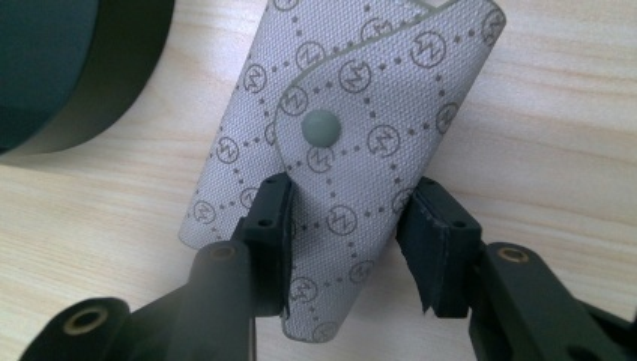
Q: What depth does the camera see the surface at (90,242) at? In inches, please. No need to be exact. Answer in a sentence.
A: The distance between the lens and the surface at (90,242) is 5 in.
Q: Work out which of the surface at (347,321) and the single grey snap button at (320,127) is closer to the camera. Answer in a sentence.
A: Looking at the surface at (347,321) and the single grey snap button at (320,127), what sits nearer the lens is the single grey snap button at (320,127).
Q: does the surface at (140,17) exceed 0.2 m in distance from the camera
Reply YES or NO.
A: NO
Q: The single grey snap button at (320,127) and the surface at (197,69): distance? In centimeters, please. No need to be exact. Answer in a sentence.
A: The single grey snap button at (320,127) and the surface at (197,69) sit about 6 cm from each other.
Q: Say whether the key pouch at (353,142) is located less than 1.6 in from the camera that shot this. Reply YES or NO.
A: NO
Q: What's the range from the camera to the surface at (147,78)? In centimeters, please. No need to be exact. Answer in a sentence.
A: The surface at (147,78) sits 12 cm from the camera.
